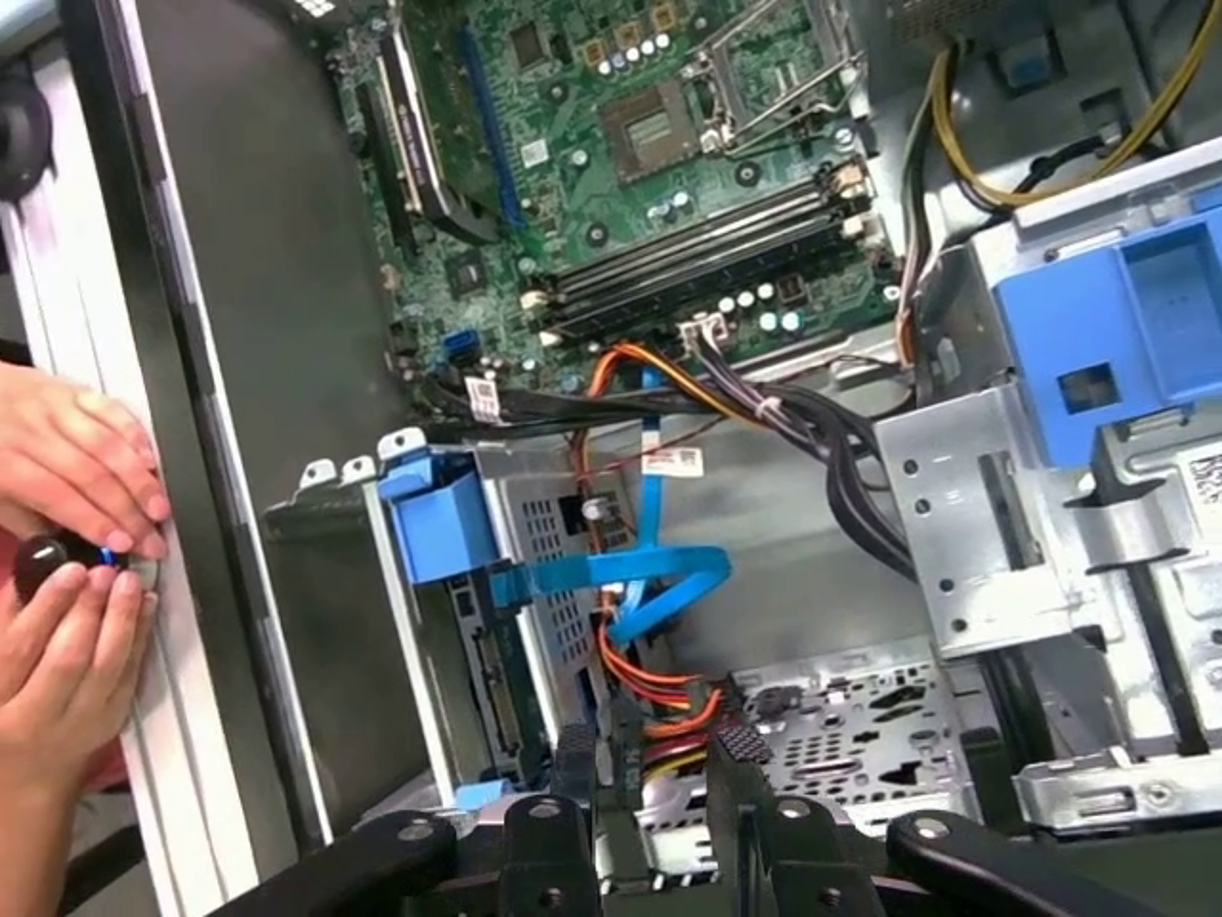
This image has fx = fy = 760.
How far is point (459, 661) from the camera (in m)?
0.238
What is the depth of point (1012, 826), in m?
0.175
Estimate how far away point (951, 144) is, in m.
0.292
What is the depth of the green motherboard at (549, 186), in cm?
38.5
